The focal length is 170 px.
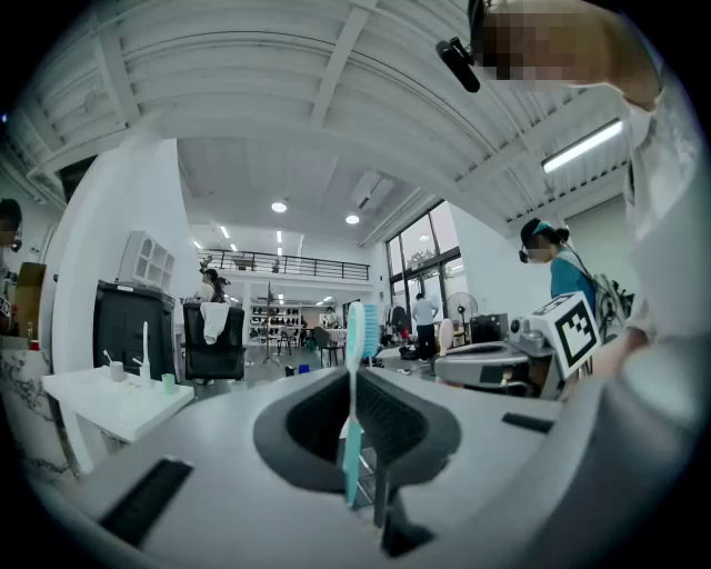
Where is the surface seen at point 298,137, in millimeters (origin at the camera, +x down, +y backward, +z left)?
(-1214, -1083, 469)

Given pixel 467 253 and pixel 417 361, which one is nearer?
pixel 417 361

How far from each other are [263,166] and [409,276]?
568.4 centimetres

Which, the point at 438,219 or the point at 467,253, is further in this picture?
the point at 438,219

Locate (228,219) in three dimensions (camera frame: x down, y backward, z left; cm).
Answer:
(-236.0, -506.1, 464.5)

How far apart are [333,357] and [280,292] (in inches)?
149.22

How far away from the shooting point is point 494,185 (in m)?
1.689

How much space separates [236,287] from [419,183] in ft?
18.605

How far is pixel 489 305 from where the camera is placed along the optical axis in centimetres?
293.5

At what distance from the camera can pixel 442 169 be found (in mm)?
1572

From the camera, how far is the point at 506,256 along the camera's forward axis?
8.640ft

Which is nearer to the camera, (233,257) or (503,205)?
(503,205)

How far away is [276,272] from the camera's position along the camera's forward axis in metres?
5.676

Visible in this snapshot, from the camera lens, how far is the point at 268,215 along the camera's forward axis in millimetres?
5439

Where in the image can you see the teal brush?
(353,415)

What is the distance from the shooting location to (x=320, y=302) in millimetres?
6749

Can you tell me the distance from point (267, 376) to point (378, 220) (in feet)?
19.690

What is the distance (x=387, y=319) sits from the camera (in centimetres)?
595.7
